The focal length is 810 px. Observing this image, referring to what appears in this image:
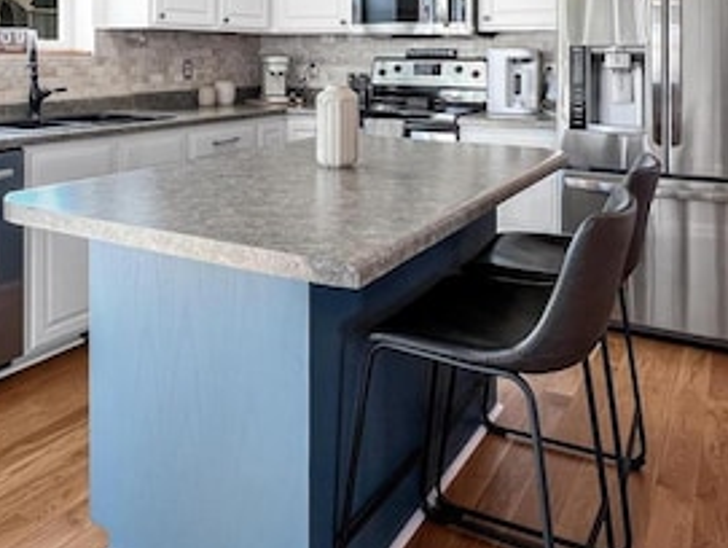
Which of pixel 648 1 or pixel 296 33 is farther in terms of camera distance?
pixel 296 33

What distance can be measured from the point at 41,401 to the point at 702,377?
2.54m

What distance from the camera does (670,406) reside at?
3.12m

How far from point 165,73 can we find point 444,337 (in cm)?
351

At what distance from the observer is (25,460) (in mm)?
2594

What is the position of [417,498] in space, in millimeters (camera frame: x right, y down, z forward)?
(135, 583, 2344)

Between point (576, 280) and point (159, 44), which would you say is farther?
point (159, 44)

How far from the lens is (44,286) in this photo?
325cm

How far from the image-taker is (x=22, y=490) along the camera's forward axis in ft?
7.95

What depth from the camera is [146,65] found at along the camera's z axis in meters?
4.52

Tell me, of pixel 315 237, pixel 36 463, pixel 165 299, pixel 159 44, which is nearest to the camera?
pixel 315 237

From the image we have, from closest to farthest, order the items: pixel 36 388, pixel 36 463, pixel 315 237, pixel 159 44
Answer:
pixel 315 237, pixel 36 463, pixel 36 388, pixel 159 44

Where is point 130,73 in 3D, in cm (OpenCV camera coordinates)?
(-134, -114, 441)

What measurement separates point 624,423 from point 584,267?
5.46 feet

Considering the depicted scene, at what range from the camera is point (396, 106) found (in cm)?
472

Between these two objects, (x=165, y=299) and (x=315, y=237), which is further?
(x=165, y=299)

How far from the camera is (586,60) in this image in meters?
3.64

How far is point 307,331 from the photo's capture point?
1628 mm

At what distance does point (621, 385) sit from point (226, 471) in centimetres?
200

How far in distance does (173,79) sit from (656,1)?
2741mm

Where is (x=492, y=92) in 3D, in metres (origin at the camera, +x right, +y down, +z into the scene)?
(0.68, -0.98, 4.28)

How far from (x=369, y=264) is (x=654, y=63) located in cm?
267

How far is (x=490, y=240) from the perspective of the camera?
2736 millimetres
